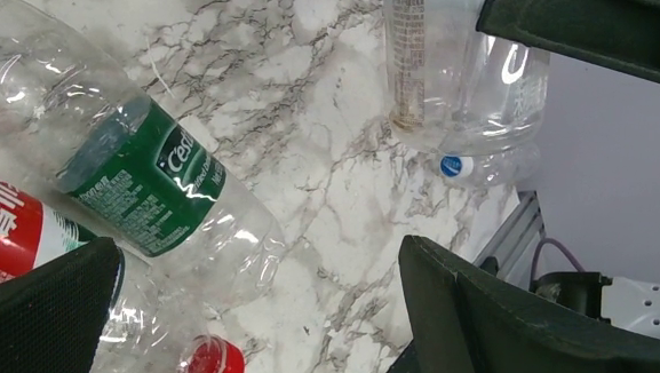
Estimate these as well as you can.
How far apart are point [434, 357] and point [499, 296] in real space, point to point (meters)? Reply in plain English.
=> Measured point to point, point [434, 357] and point [499, 296] are 0.034 m apart.
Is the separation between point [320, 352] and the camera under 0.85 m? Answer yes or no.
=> Yes
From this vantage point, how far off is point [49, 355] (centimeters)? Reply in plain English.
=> In this image, the depth of point [49, 355] is roughly 9.8 cm.
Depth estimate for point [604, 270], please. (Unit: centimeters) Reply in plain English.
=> Point [604, 270] sits 82.0 cm from the camera.
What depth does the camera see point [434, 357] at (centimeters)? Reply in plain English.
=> Point [434, 357] appears at a camera distance of 12.5 cm.
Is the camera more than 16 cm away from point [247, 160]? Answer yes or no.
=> Yes
